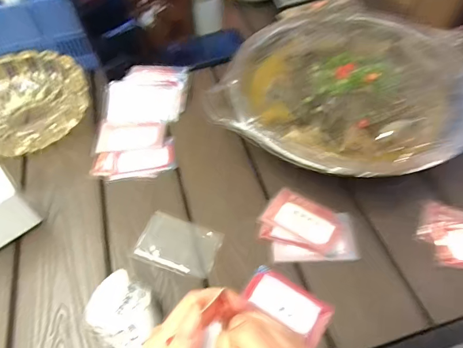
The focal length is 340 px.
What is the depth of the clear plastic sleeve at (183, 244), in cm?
39.3
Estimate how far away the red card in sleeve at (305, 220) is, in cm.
39.7
